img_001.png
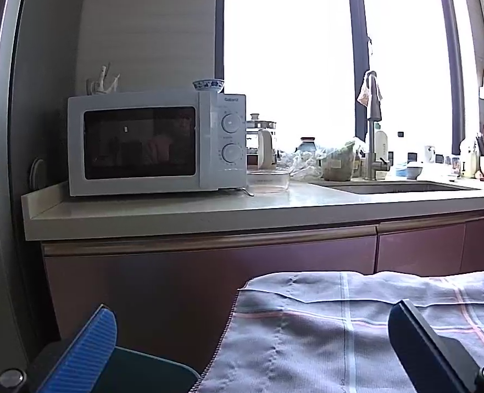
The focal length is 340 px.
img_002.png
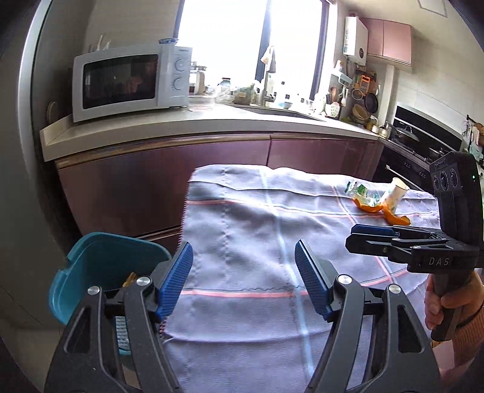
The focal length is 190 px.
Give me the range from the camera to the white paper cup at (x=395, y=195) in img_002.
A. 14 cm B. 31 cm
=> B. 31 cm
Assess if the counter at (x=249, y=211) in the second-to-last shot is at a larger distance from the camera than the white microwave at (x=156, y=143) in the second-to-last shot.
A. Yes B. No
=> B. No
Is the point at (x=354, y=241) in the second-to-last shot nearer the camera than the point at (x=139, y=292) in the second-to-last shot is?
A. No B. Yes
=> A. No
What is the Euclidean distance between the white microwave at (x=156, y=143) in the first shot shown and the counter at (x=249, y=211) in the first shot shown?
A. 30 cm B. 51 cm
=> A. 30 cm
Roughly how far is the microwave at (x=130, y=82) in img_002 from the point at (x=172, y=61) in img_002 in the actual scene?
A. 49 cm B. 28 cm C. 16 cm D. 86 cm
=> C. 16 cm
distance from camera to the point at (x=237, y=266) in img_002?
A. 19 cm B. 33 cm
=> A. 19 cm
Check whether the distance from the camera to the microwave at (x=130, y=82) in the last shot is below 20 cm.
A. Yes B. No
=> B. No
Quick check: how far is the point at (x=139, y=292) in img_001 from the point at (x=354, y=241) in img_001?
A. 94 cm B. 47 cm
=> B. 47 cm
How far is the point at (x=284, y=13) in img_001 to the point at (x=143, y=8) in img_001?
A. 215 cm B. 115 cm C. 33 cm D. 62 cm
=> D. 62 cm
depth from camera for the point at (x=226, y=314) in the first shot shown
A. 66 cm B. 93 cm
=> A. 66 cm
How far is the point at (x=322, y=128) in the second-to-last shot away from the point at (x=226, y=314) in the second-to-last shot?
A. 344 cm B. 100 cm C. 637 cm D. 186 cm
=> B. 100 cm
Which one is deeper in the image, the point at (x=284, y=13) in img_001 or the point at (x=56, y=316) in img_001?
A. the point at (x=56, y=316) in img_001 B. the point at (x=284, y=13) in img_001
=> B. the point at (x=284, y=13) in img_001
